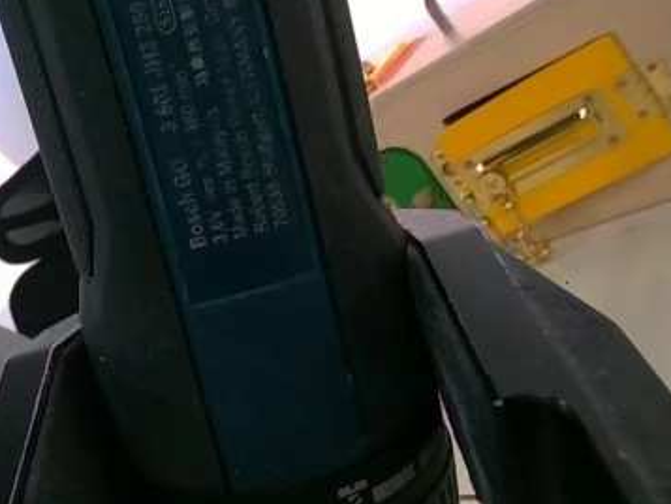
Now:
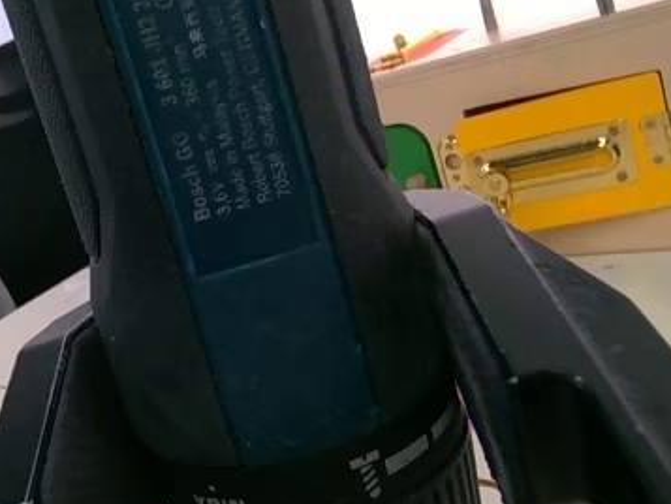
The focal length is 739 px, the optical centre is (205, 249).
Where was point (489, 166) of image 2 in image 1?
[483, 165]
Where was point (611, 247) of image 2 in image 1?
[624, 209]
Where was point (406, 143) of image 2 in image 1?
[401, 164]
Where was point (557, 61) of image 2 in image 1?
[512, 51]
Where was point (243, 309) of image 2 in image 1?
moved
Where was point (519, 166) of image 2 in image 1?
[511, 158]
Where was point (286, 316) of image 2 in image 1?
moved
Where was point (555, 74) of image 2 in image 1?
[515, 63]
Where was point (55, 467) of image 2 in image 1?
on the gripper
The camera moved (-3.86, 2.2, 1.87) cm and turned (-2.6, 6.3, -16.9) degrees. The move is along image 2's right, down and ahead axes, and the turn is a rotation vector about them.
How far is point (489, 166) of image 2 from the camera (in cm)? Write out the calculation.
Match in image 1: (483, 165)
Lens distortion: small
With the camera's turn undone = (483, 165) rotated by (2.6, -6.3, 16.9) degrees = (412, 205)
Disparity in x = 412 - 489 = -77 px
Pixels from centre = 412 - 205 = 207 px
Depth = (focal length × move right - pixels from centre × move ahead) / disparity = (739 × (-3.86) - 207 × 1.87) / (-77) = (-2852.54 - 387.09) / (-77) = -3239.63 / (-77) = 42.1 cm
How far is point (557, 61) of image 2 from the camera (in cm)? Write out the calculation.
Match in image 1: (512, 51)
Lens distortion: small
With the camera's turn undone = (512, 51) rotated by (2.6, -6.3, 16.9) degrees = (471, 108)
Disparity in x = 471 - 557 = -86 px
Pixels from centre = 471 - 205 = 266 px
Depth = (focal length × move right - pixels from centre × move ahead) / disparity = (739 × (-3.86) - 266 × 1.87) / (-86) = (-2852.54 - 497.42) / (-86) = -3349.96 / (-86) = 39.0 cm
